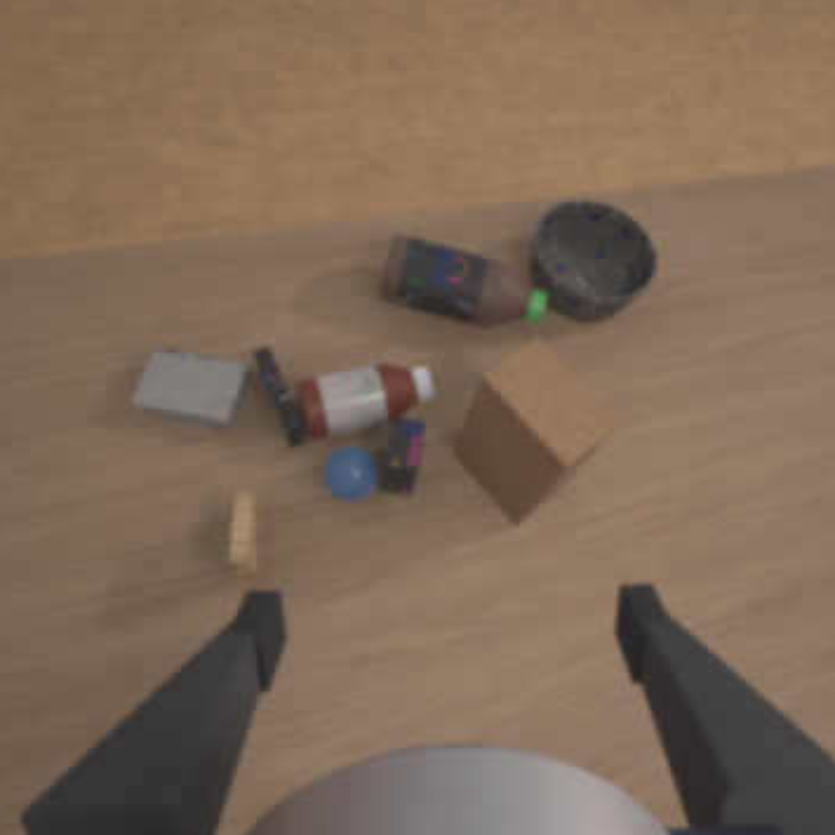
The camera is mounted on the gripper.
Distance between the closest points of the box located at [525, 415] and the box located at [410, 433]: 2.8 cm
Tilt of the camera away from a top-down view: 26°
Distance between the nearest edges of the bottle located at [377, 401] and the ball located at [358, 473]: 1.5 cm
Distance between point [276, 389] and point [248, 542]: 13.2 cm
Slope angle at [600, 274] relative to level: 0°
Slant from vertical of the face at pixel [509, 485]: 0°
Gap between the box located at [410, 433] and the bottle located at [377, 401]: 1.3 cm
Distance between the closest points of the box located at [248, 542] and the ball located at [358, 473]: 5.1 cm
